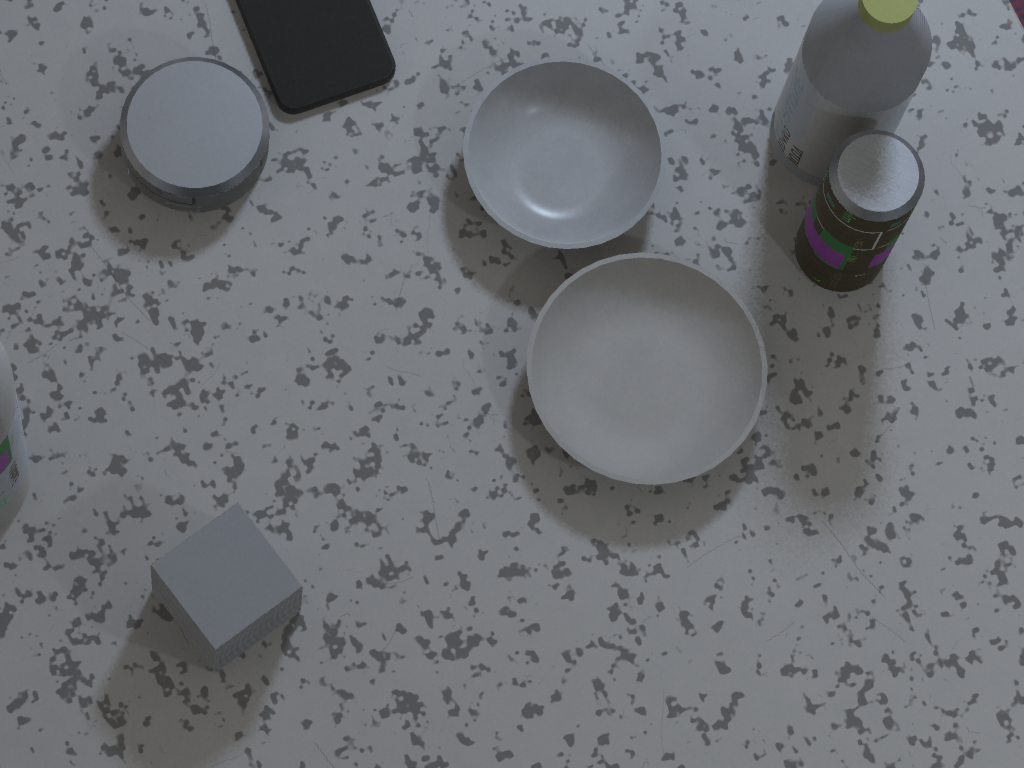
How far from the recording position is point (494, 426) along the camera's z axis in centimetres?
210.0

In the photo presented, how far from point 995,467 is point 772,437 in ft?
0.424

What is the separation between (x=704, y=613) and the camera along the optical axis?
2.079 m

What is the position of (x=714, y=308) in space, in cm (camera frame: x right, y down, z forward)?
(11.6, -4.3, 211.3)

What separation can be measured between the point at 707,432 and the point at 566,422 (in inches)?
3.18

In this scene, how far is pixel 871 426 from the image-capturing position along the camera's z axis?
2.117 metres

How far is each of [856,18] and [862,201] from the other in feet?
0.328

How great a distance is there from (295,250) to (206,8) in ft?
0.516

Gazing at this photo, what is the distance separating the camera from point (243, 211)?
83.68 inches

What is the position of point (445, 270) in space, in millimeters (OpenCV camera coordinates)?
(-38, -65, 2125)

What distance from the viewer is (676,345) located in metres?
2.118

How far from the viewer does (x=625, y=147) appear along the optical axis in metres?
2.145

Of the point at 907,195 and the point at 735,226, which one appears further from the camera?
the point at 735,226

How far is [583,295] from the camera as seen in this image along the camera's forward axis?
2108 mm

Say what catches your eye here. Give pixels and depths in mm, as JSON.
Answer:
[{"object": "bottle", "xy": [848, 79], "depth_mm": 2012}]

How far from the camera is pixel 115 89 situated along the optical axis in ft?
7.023
